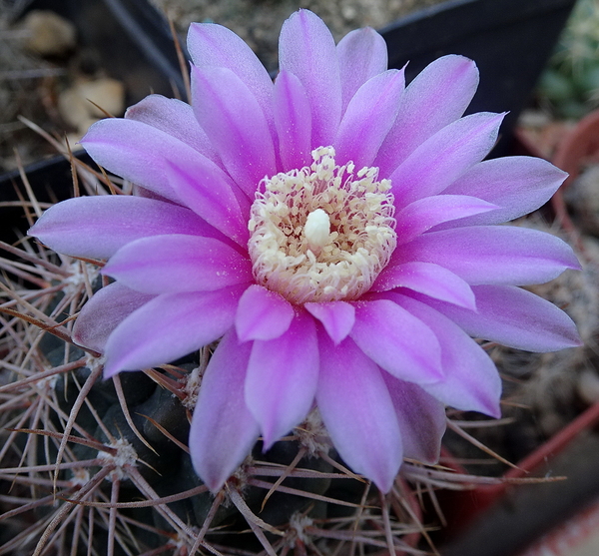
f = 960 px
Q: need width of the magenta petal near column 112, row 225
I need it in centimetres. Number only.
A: 0.5
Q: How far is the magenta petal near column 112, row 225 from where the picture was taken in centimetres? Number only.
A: 9.1
